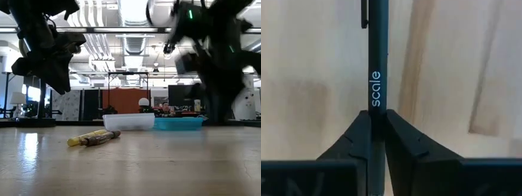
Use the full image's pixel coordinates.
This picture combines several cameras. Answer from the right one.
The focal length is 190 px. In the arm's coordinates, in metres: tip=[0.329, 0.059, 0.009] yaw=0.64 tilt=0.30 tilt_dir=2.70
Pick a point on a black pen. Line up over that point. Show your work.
Black pen: pixel (376, 52)
Spot straight below the gripper: (383, 117)
Offset right in the picture ~ -0.003 m
Offset up in the picture ~ 0.037 m
Picture right, in the arm's axes = (cos(yaw), sin(yaw)) = (cos(0.64), sin(0.64)) = (0.802, 0.597)
Picture up, in the arm's axes = (-sin(yaw), cos(yaw)) = (-0.597, 0.802)
Move = offset right * picture right + offset up * picture up = -0.003 * (0.802, 0.597) + 0.037 * (-0.597, 0.802) = (-0.024, 0.028) m
Target = tip + move = (0.329, 0.059) + (-0.024, 0.028) = (0.305, 0.087) m
Length of the move = sqrt((-0.024)**2 + 0.028**2) = 0.037 m
Lined up before moving (within 0.02 m)? 0.037 >= 0.02, so no
